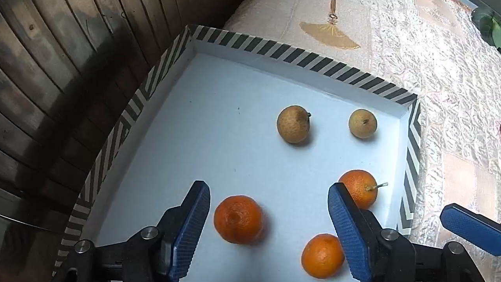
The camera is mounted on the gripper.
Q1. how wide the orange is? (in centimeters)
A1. 3.3 cm

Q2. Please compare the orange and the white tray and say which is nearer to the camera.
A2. The orange

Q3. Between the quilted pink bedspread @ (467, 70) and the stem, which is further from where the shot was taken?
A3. The quilted pink bedspread

